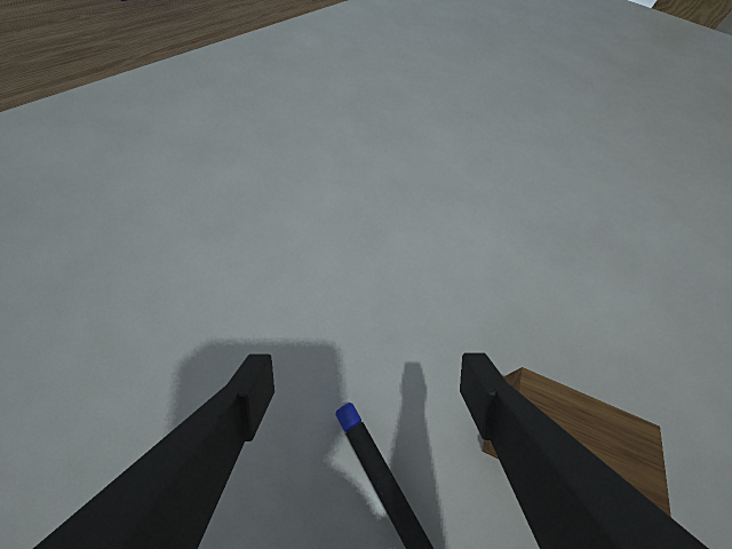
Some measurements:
Q1. Depth reading at the pen at (382, 479)?
A1. 12.1 cm

Q2. Depth reading at the block at (601, 432)?
A2. 12.4 cm

Q3. Depth reading at the spot at (705, 263)?
A3. 22.2 cm

